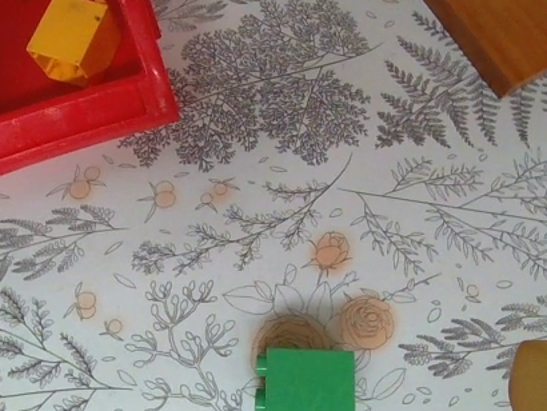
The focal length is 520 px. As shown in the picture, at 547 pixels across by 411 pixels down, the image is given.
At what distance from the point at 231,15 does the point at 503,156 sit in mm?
176

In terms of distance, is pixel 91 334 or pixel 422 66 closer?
pixel 91 334

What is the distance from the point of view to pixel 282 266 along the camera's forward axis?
0.898ft

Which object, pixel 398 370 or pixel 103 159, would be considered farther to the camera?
pixel 103 159

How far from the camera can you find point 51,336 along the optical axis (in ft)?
0.864

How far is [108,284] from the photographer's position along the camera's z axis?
270 mm

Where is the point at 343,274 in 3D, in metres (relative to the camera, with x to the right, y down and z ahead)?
(0.036, 0.035, 0.273)

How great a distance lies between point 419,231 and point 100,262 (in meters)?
0.169

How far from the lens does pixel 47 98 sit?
29.1cm

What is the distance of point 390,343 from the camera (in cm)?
26.5

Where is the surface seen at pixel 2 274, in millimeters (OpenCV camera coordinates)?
(-144, 36, 270)

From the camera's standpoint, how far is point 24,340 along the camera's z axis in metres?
0.262

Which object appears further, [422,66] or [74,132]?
[422,66]

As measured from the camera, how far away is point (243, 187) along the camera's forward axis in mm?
283

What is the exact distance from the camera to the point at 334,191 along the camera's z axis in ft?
0.930

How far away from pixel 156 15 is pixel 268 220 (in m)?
0.145

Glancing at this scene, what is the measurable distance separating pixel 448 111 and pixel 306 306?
135 millimetres

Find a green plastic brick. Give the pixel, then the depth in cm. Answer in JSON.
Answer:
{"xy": [308, 387], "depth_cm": 23.0}
